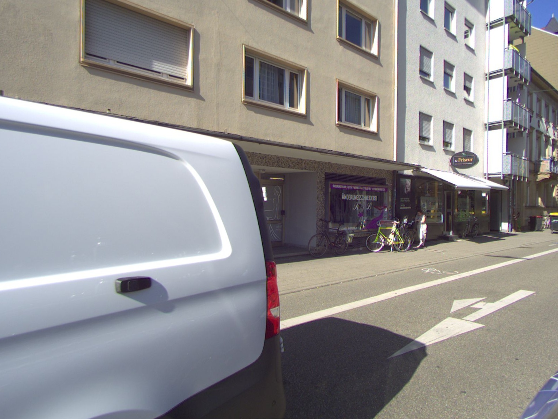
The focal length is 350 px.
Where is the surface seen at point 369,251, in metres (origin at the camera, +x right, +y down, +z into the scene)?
(3.11, 1.37, 11.63)

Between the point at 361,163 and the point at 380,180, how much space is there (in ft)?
4.71

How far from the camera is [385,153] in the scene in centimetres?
1314

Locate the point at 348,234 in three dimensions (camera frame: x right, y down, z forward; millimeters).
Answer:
(2236, 748, 10817)

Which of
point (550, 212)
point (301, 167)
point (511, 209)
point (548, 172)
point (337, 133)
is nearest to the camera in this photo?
point (301, 167)

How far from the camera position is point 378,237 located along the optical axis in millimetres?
12476

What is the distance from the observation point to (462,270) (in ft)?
28.8

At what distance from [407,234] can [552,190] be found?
24.0m

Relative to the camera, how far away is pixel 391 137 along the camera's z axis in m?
13.4

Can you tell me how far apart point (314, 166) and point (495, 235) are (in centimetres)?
1364

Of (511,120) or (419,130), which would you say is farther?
(511,120)

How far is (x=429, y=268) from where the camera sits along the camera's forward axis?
9.01m

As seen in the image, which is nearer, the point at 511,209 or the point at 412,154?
the point at 412,154

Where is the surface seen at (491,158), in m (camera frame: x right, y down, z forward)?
(12.00, -2.74, 19.14)

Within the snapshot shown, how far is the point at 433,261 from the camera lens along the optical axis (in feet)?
33.7

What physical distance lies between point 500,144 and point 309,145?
46.2ft

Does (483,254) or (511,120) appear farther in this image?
(511,120)

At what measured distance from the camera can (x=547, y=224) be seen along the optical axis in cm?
2670

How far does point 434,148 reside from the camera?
51.2 ft

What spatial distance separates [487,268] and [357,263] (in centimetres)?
334

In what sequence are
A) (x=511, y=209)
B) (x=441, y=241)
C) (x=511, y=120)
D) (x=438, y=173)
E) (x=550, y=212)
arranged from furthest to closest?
(x=550, y=212), (x=511, y=209), (x=511, y=120), (x=441, y=241), (x=438, y=173)

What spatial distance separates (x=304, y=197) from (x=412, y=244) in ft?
17.9

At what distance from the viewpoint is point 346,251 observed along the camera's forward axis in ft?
37.6
